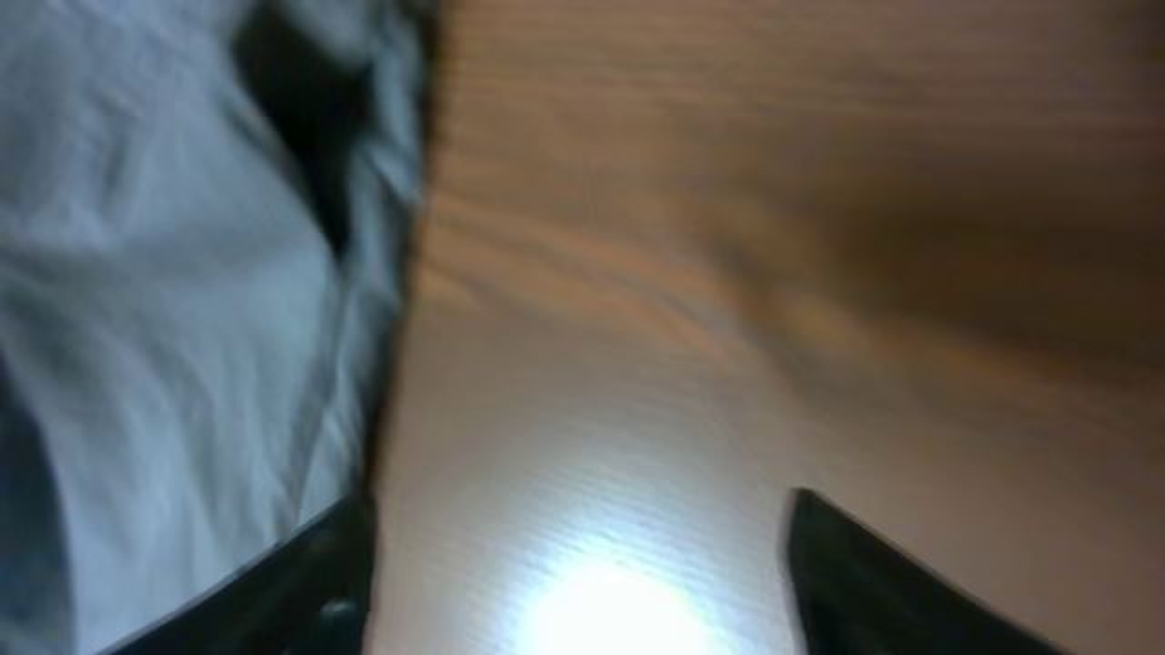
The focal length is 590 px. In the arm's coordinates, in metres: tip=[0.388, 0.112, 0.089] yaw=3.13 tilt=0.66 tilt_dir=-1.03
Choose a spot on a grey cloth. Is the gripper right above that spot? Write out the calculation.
Grey cloth: pixel (195, 324)
Going straight down, the gripper lands at: (698, 471)
Offset right in the image ≈ -0.227 m
Offset up in the image ≈ 0.055 m
Image right, in the arm's axes = (cos(yaw), sin(yaw)) = (cos(3.13), sin(3.13)) = (-1.000, 0.012)
Image up, in the arm's axes = (-sin(yaw), cos(yaw)) = (-0.012, -1.000)
Move = offset right × image right + offset up × image up = -0.227 × (-1.000, 0.012) + 0.055 × (-0.012, -1.000) = (0.226, -0.058) m
Target = tip + move = (0.388, 0.112) + (0.226, -0.058) = (0.614, 0.054) m
Distance to move = √(0.226² + (-0.058)²) = 0.233 m
Lined up (within 0.02 m)? 0.233 ≥ 0.02, so no
